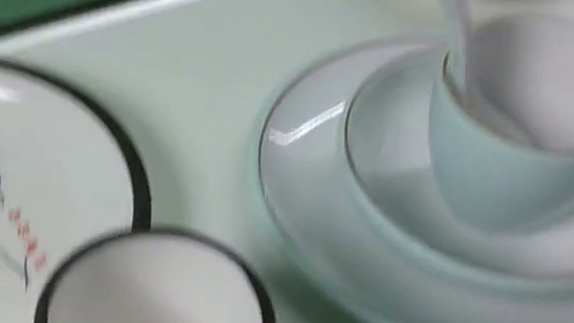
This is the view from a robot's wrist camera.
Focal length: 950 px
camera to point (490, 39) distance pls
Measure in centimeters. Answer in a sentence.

The range from the camera to point (490, 39) is 38.9 cm.

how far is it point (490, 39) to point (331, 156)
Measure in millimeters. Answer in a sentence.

The Euclidean distance from point (490, 39) to point (331, 156) measures 87 mm.

